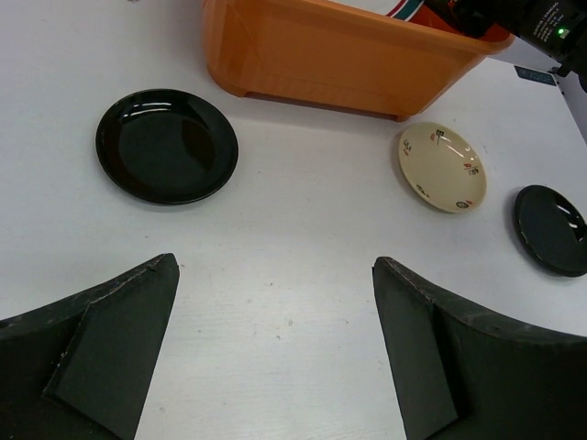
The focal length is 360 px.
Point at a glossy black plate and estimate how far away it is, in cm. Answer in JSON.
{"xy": [168, 147], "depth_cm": 40.5}
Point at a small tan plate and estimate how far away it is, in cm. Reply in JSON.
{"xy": [441, 165], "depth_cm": 53.8}
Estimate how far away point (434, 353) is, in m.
0.087
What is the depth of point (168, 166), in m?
0.396
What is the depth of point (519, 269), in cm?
51.0
